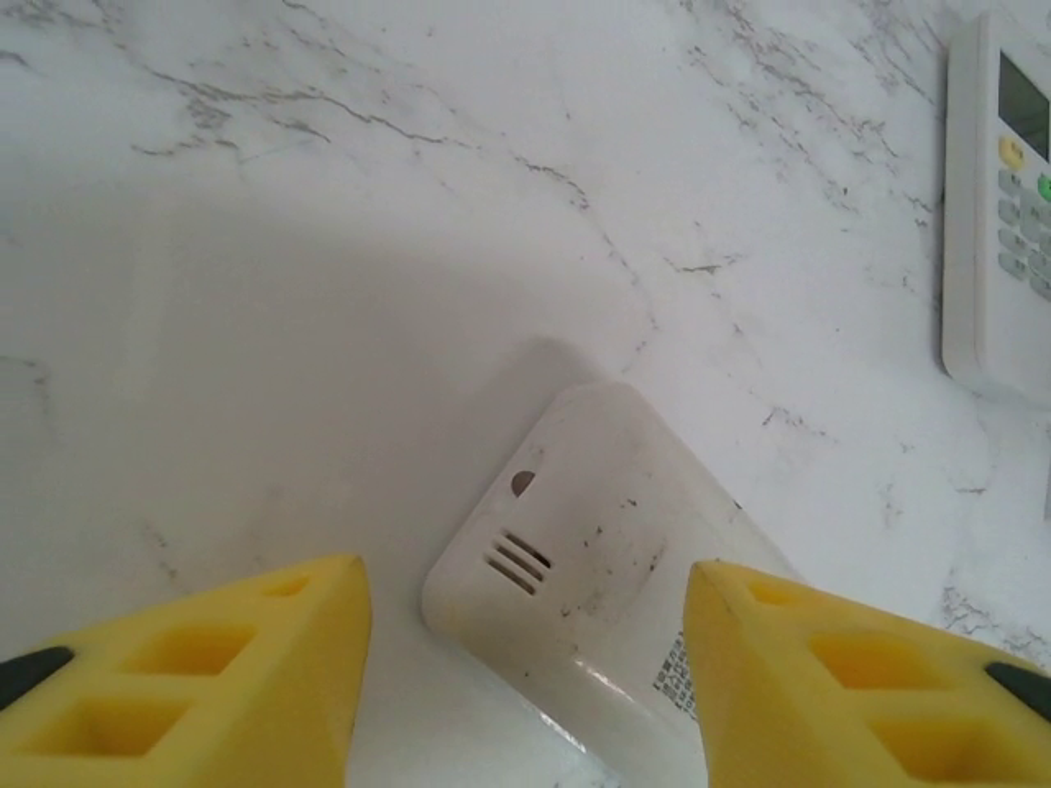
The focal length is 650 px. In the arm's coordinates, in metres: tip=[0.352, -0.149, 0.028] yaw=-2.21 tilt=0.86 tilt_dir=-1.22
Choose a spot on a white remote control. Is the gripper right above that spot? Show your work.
White remote control: at (997, 171)
Spot straight below the gripper: (517, 588)
Offset right in the image ~ 0.171 m
Offset up in the image ~ 0.118 m
Image right, in the arm's axes = (cos(yaw), sin(yaw)) = (cos(-2.21), sin(-2.21)) = (-0.597, -0.803)
Image up, in the arm's axes = (-sin(yaw), cos(yaw)) = (0.803, -0.597)
Move = offset right * image right + offset up * image up = 0.171 * (-0.597, -0.803) + 0.118 * (0.803, -0.597) = (-0.007, -0.208) m
Goal = tip + move = (0.352, -0.149) + (-0.007, -0.208) = (0.345, -0.357) m
Distance to move = sqrt((-0.007)**2 + (-0.208)**2) = 0.208 m
Lined up (within 0.02 m)? 0.208 >= 0.02, so no
